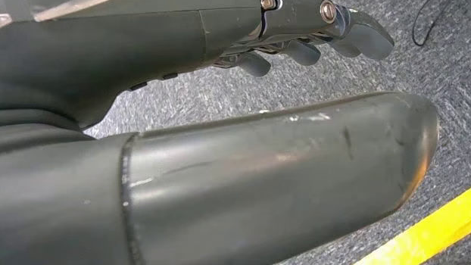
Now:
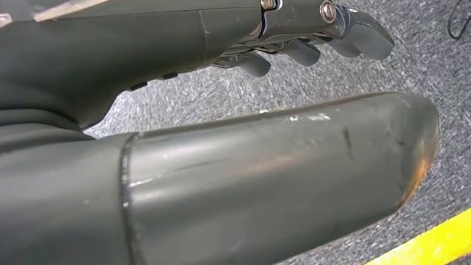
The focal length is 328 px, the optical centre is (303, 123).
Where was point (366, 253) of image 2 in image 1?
[348, 257]
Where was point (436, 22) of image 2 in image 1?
[402, 31]
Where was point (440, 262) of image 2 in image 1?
[418, 260]
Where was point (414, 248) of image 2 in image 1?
[393, 249]
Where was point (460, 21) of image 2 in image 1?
[423, 29]
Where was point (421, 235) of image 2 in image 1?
[399, 236]
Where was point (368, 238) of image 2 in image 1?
[349, 243]
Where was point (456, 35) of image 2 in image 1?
[420, 43]
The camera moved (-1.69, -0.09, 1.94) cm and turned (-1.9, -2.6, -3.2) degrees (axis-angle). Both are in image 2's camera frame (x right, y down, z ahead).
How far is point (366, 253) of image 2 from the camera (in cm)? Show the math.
Same point in image 1: (348, 257)
Lens distortion: small
With the camera's turn undone = (348, 257) rotated by (1.9, 2.6, 3.2) degrees = (355, 248)
Parallax in x = 355 − 366 = -11 px
Pixels from centre = 355 − 303 = 52 px
Depth = (focal length × move right − pixels from centre × move ahead) / parallax = (328 × (-1.69) − 52 × 1.94) / (-11) = (-554.32 − 100.88) / (-11) = -655.2 / (-11) = 59.6 cm
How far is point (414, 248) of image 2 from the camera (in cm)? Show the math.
Same point in image 1: (393, 249)
Lens distortion: small
With the camera's turn undone = (393, 249) rotated by (1.9, 2.6, 3.2) degrees = (401, 243)
Parallax in x = 401 − 414 = -13 px
Pixels from centre = 401 − 303 = 98 px
Depth = (focal length × move right − pixels from centre × move ahead) / parallax = (328 × (-1.69) − 98 × 1.94) / (-13) = (-554.32 − 190.12) / (-13) = -744.44 / (-13) = 57.3 cm
